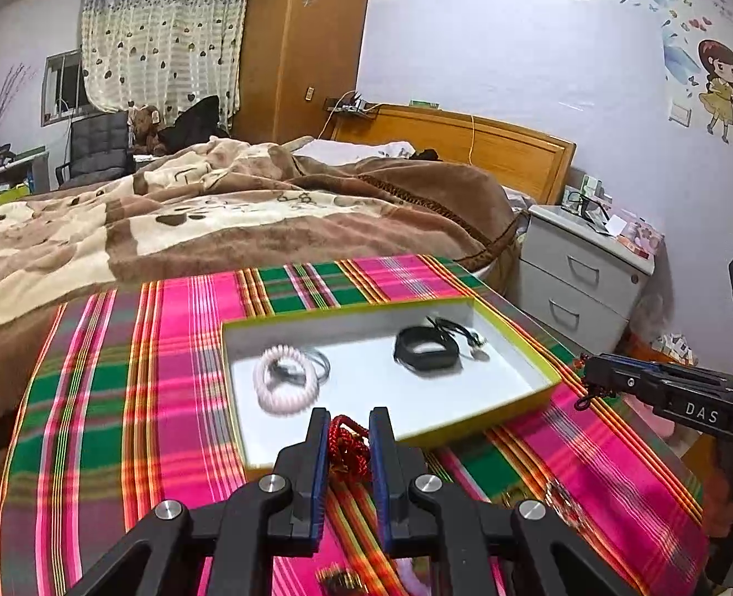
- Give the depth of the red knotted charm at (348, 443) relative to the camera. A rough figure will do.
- It's roughly 11 centimetres from the lens.
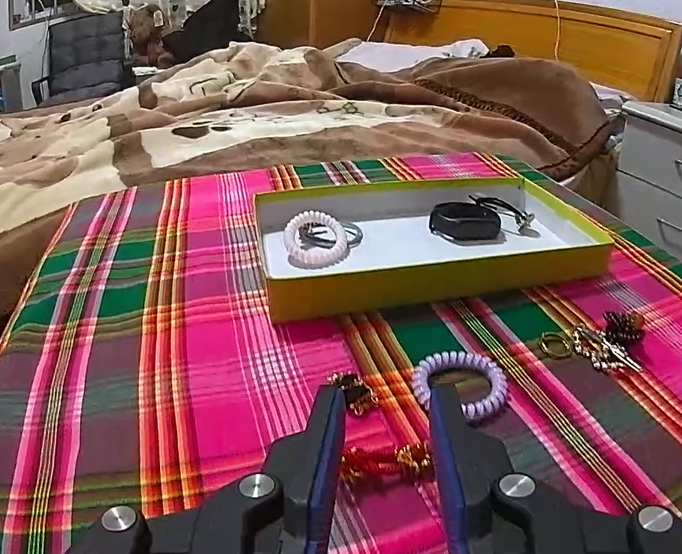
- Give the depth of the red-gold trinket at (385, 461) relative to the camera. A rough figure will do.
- It's roughly 20 centimetres from the lens.
